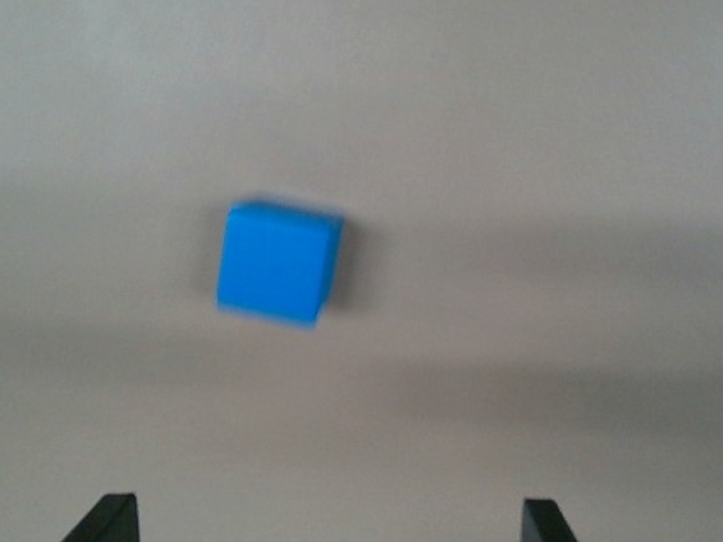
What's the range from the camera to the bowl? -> Not in view.
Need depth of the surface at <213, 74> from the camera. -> 13.4 inches.
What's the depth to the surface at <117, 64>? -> 13.5 inches.
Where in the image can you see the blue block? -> <278, 263>
